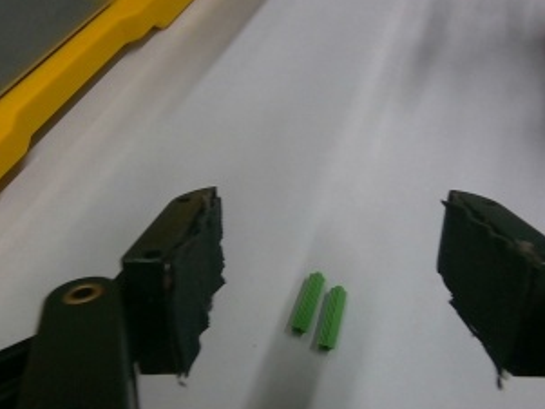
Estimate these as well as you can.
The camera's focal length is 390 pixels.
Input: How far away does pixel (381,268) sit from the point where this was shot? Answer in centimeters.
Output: Close to 16.9 cm.
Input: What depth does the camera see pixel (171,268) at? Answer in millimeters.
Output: 70 mm.
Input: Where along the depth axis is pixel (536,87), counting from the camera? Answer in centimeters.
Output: That's 24.6 cm.
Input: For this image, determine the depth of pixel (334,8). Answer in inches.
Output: Depth: 10.8 in.
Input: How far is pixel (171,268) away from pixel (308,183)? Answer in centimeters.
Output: ~12.8 cm
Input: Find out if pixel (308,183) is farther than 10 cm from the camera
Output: Yes
